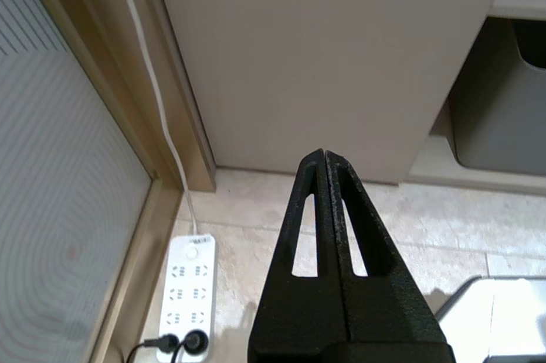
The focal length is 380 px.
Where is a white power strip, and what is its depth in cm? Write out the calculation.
Position in the image: (188, 304)
Edge pixels: (163, 298), (214, 300)
Apparent size = sqrt((214 - 163)^2 + (300 - 298)^2) = 51 px
True size: about 8.9 cm
Depth = focal length * true size / apparent size = 380 * 8.9 / 51 = 66.3 cm
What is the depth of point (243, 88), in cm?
60.6
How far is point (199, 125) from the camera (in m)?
0.675
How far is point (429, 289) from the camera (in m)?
0.708
